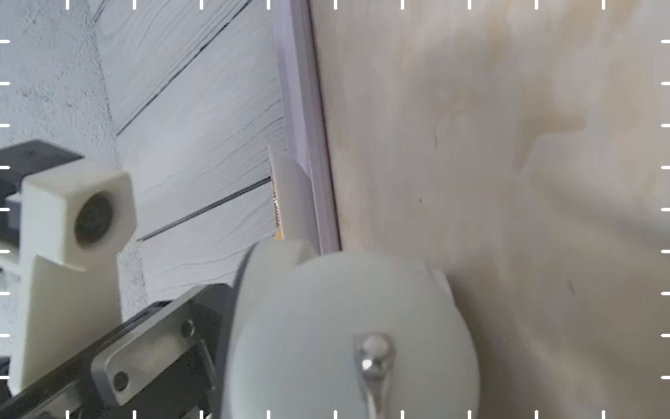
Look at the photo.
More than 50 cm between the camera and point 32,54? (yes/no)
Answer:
yes
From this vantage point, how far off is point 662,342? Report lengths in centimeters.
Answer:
7.4 cm
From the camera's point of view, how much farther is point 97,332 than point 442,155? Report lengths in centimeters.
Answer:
7.2 cm
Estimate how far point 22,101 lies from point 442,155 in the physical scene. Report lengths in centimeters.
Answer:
67.3 cm
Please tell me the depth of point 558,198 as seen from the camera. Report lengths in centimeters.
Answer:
9.7 cm
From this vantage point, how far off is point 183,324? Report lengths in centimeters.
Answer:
25.7 cm
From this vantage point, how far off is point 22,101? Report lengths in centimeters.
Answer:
69.8 cm
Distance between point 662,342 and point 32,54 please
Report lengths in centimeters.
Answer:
75.3 cm
